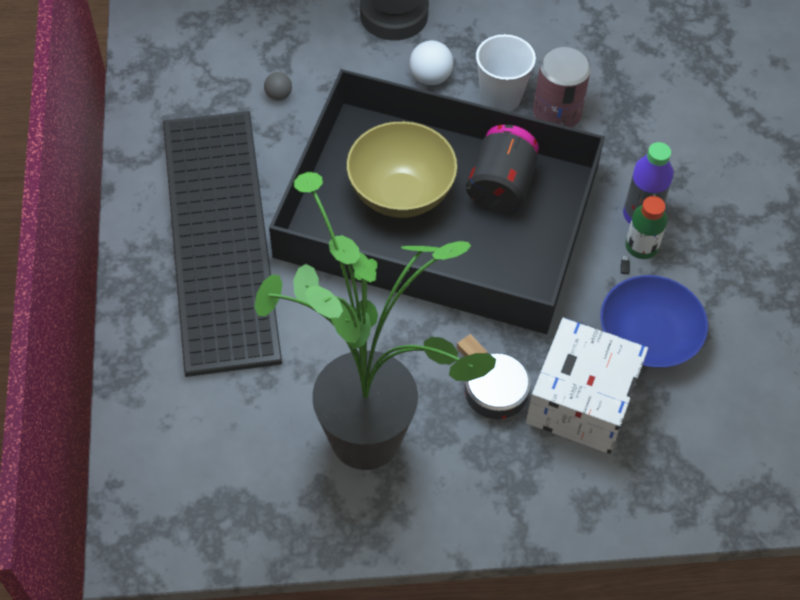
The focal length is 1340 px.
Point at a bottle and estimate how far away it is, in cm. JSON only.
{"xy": [649, 178], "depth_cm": 183.3}
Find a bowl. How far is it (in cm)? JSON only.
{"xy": [401, 168], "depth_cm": 196.2}
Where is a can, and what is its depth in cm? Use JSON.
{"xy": [562, 86], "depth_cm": 192.6}
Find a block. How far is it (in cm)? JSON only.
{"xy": [469, 346], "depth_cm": 179.8}
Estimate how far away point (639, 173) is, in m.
1.841
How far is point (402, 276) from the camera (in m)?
1.510
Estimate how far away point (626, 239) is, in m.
1.899
